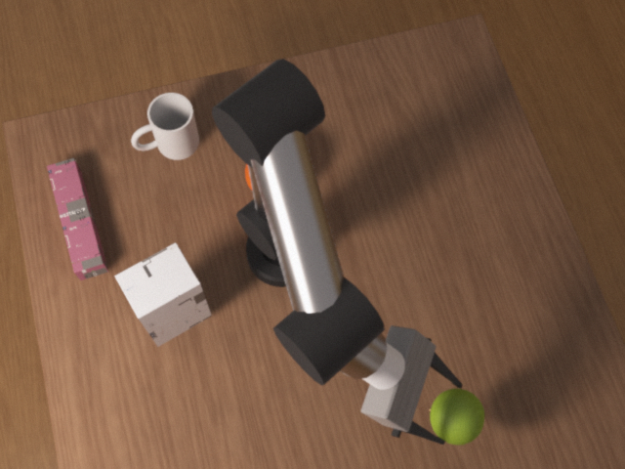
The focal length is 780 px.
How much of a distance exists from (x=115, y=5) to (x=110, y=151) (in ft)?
4.38

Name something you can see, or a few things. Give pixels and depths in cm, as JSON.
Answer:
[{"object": "mug", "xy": [170, 118], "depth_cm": 126.1}, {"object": "box", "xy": [165, 294], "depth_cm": 101.1}]

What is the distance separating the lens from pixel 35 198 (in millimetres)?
1228

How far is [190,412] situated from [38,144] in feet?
1.65

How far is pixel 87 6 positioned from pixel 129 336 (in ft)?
5.22

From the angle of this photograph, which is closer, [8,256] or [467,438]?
[467,438]

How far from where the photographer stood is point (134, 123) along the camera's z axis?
4.200ft

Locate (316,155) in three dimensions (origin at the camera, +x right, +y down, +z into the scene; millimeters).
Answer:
(7, -127, 1268)

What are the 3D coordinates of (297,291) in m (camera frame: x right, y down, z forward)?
(-0.016, 0.060, 0.818)

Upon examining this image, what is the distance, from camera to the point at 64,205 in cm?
118.2

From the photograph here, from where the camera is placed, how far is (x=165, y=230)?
1.21 metres

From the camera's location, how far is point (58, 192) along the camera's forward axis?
119.0cm

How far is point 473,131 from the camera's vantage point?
4.237 ft

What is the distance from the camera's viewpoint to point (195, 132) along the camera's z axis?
48.43 inches

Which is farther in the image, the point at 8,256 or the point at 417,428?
the point at 8,256

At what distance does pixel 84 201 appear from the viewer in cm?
118.6

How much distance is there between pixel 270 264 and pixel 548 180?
1.548 ft

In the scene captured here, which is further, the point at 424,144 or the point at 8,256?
the point at 8,256
